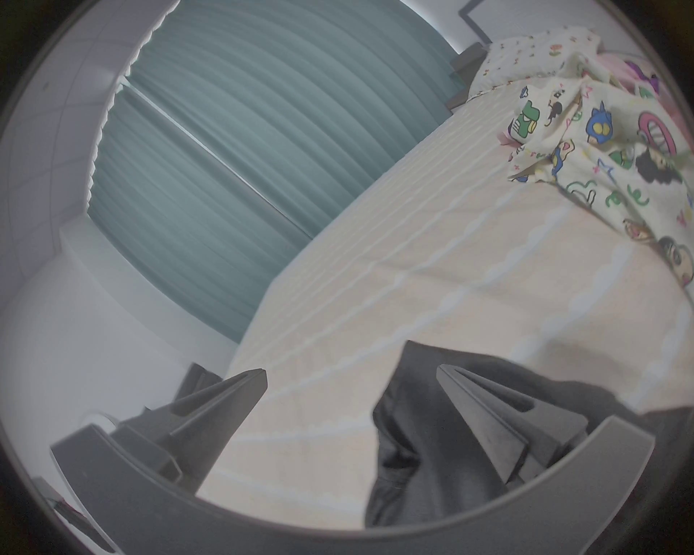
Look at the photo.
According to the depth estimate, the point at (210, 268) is 1.448 metres from the camera.
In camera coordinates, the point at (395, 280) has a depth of 0.253 metres.
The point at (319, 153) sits 1.056 metres from the camera.
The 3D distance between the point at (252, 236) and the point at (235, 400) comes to 1.491 metres.
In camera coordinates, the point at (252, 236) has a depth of 1.333 metres.
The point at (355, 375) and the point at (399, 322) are 0.077 metres apart.
